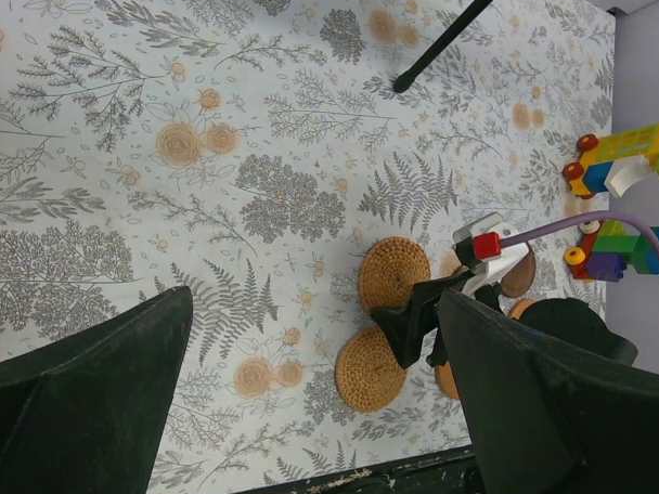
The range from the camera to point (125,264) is 0.368 meters.
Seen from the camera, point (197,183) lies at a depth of 0.399 meters.
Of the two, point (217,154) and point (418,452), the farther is point (418,452).
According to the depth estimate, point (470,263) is 0.348 meters from the camera.
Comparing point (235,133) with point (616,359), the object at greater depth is point (235,133).
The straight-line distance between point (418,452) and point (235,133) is 0.439 meters.
